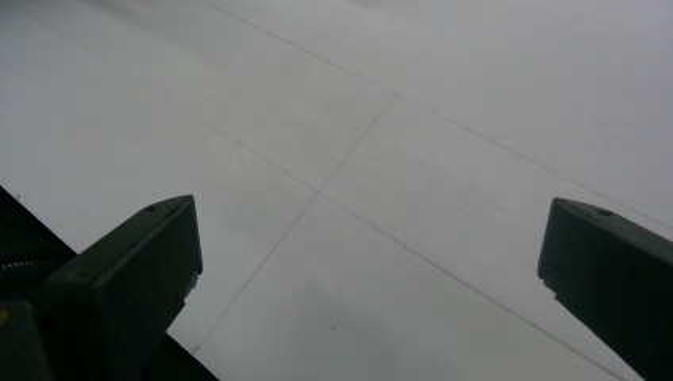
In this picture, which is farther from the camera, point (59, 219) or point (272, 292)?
point (59, 219)

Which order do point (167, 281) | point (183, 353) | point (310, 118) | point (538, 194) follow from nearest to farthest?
point (167, 281)
point (183, 353)
point (538, 194)
point (310, 118)

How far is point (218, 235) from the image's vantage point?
20.1cm

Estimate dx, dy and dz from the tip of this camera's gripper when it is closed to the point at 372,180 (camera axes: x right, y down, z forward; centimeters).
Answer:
(1.4, -1.3, 10.2)

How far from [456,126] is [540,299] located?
11.5cm

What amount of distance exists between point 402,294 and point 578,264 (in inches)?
4.51

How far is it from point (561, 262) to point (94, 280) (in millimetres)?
98

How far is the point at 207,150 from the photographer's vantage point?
0.227 m

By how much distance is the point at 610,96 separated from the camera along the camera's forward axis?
9.36 inches

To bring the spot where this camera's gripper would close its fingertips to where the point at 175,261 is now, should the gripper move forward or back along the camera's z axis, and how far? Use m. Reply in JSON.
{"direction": "back", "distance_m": 0.032}

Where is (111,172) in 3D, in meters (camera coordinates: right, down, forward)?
(-0.144, -0.011, 0.221)

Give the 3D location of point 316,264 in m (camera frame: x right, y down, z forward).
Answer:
(-0.011, 0.041, 0.192)

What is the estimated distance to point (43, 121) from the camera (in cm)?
24.0

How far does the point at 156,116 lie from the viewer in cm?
24.0

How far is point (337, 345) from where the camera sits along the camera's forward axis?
17.4 centimetres

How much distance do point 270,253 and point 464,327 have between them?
0.110m

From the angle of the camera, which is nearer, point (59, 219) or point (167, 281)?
point (167, 281)

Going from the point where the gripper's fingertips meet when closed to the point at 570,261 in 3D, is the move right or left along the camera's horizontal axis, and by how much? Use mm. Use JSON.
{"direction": "right", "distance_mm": 46}

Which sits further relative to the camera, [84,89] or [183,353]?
[84,89]

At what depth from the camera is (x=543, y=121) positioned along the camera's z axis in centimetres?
23.0

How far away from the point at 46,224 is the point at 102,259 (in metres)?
0.195

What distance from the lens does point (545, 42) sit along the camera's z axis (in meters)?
0.262

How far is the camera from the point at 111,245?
0.068 meters

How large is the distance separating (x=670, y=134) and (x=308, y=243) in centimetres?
24.3

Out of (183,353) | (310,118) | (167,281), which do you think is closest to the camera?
(167,281)

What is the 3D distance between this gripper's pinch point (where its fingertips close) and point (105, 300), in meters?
0.074

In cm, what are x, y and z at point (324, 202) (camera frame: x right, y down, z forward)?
(-0.7, 0.7, 20.8)
